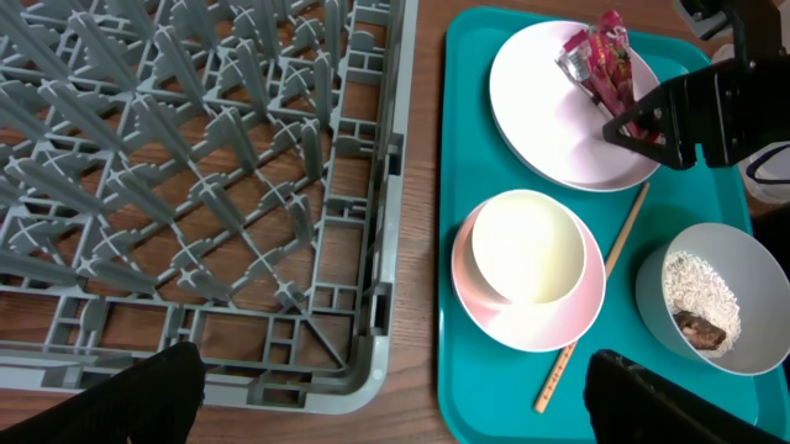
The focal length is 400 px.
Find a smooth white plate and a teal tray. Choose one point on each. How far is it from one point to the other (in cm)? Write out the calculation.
Smooth white plate: pixel (549, 119), depth ≈ 38.6 cm
Teal tray: pixel (491, 376), depth ≈ 31.5 cm
Gap across the image ≈ 23.3 cm
Depth gap = 38.6 - 31.5 = 7.1 cm
Total distance = √(gap across the image² + depth gap²) = √(23.3² + 7.1²) = 24.4 cm
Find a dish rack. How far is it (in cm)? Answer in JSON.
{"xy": [188, 217], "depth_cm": 31.2}
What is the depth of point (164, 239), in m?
0.305
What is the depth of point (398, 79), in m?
0.262
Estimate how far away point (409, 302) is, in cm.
32.4
